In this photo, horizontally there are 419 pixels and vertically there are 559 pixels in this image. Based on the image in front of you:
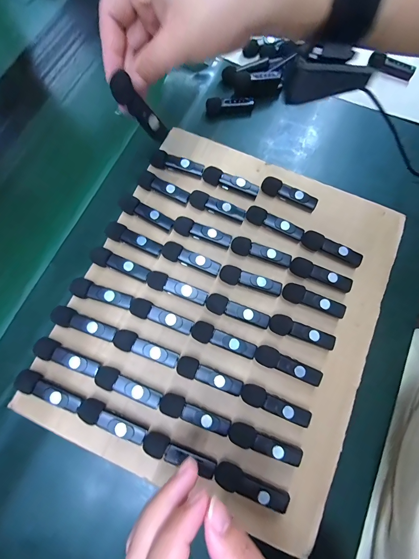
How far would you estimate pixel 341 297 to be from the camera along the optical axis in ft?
0.957

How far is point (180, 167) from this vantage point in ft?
1.040

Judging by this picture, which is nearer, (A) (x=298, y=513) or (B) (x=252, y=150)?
(A) (x=298, y=513)

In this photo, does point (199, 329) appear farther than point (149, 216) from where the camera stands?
No

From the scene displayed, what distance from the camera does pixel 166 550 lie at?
5.07 inches

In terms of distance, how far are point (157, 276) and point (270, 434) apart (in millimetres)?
185

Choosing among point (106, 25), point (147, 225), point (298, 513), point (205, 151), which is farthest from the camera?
point (205, 151)

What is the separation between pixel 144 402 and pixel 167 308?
9.0cm

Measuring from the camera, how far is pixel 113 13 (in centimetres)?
19.4

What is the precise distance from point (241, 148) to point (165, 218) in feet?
0.587

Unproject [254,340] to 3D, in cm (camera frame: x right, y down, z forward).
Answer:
(4.6, 6.2, 28.4)

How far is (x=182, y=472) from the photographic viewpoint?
16.1cm

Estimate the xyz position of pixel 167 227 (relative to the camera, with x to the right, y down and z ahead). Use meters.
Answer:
(-0.046, -0.056, 0.303)

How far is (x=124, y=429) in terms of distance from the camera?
0.246 m

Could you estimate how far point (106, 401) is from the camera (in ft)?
0.855

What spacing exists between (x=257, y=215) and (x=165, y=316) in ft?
0.486

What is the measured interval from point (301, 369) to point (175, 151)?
0.971 ft

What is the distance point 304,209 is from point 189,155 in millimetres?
160

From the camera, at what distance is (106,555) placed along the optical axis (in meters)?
0.268

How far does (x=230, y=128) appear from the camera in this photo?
0.389 meters

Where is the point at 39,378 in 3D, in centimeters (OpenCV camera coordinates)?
(-15.6, 9.1, 25.7)

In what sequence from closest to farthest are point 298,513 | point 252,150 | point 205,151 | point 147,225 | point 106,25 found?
1. point 106,25
2. point 298,513
3. point 147,225
4. point 205,151
5. point 252,150

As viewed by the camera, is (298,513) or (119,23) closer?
(119,23)
